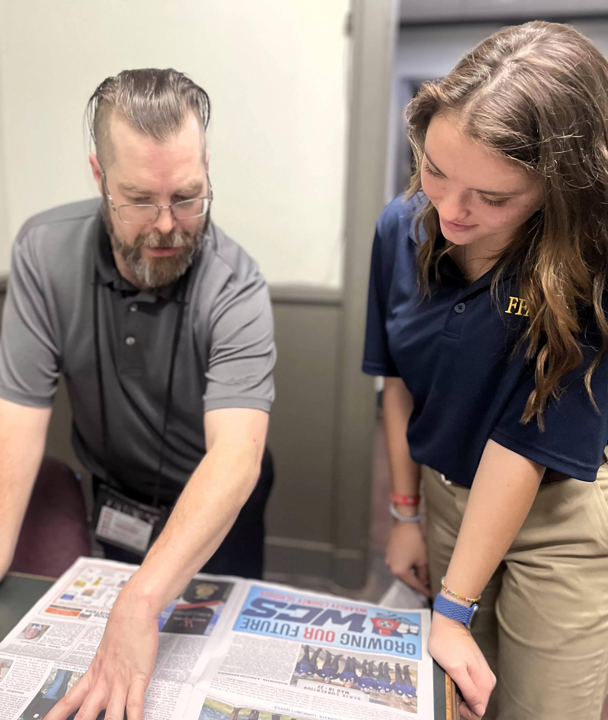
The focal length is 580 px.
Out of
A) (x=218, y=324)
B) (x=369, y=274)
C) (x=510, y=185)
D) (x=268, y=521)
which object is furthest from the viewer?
(x=268, y=521)

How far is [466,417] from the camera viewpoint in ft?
2.66

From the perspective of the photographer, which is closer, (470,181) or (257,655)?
(470,181)

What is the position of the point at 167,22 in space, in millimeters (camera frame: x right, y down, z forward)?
(-197, -486, 842)

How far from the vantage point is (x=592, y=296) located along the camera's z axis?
0.68m

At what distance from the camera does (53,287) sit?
0.95 meters

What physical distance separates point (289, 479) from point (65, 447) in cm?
82

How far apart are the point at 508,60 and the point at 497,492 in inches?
20.2

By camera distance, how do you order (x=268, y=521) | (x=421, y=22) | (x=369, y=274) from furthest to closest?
(x=421, y=22) > (x=268, y=521) > (x=369, y=274)

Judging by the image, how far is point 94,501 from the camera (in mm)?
1137

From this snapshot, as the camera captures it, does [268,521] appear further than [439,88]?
Yes

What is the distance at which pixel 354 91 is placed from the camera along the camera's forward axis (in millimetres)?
1442

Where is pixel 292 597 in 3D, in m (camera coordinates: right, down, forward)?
(-0.02, 0.37, 0.90)

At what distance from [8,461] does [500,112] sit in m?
0.86

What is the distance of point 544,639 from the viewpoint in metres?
0.81

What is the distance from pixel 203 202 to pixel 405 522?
2.10 feet

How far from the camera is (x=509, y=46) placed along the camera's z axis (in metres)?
0.62

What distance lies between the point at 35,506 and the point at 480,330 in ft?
2.83

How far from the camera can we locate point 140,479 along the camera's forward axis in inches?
42.9

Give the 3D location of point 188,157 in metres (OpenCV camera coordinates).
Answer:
(-0.15, -0.27, 0.77)

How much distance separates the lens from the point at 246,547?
3.92ft

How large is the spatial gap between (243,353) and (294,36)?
77cm
